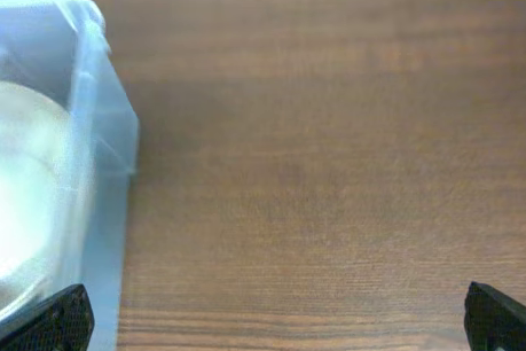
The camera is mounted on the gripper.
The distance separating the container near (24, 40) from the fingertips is 12.4 inches.
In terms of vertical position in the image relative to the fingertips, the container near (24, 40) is further up.
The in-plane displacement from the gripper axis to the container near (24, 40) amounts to 7.8 inches to the left and 1.7 inches up.
